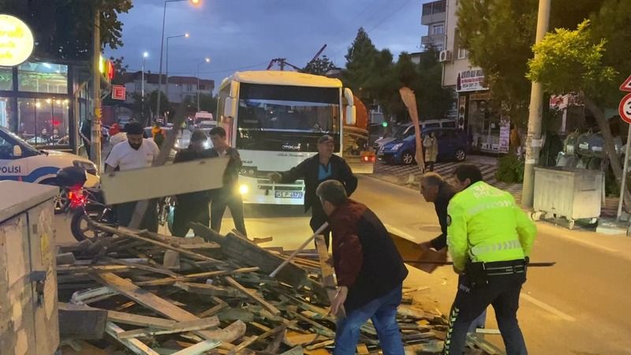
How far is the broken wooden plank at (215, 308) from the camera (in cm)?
458.2
